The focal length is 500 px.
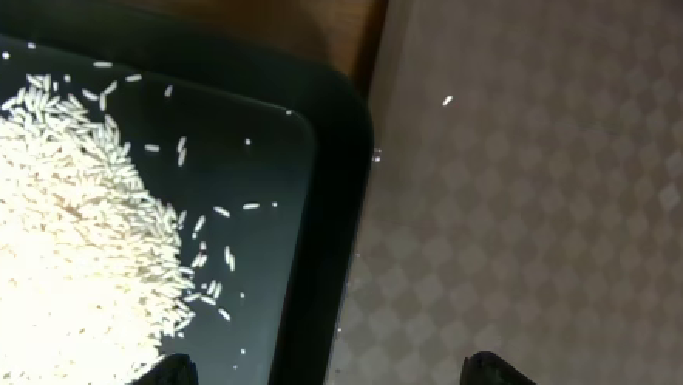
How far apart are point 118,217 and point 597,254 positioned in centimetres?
22.0

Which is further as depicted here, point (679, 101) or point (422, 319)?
point (679, 101)

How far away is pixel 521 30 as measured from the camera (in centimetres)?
23.6

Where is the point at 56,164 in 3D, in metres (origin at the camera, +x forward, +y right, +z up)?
(0.178, -0.103, 0.010)

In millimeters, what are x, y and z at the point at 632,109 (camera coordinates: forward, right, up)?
(256, 146, 42)

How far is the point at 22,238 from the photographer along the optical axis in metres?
0.174

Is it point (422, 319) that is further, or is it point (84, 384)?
point (422, 319)

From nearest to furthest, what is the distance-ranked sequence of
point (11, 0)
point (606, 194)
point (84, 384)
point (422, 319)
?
1. point (11, 0)
2. point (84, 384)
3. point (422, 319)
4. point (606, 194)

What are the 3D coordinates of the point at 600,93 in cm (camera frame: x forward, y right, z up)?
(25.0, 12.7, 4.8)

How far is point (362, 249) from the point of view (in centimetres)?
21.4

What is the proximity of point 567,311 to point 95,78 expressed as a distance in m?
0.233

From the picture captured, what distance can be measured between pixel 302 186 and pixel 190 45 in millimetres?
70

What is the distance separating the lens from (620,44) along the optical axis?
25.4 cm

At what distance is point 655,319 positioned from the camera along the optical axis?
0.261 m

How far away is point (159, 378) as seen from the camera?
3.09 inches

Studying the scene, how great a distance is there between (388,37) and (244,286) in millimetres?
120

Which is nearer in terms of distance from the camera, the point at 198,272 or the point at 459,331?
the point at 198,272

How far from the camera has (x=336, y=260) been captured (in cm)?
18.4

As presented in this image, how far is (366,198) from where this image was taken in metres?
0.214

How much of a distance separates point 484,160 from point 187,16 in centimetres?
14.1

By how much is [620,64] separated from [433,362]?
17.3 centimetres

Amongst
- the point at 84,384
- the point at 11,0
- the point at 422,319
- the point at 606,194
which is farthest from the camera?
the point at 606,194

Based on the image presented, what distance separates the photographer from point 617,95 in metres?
0.253
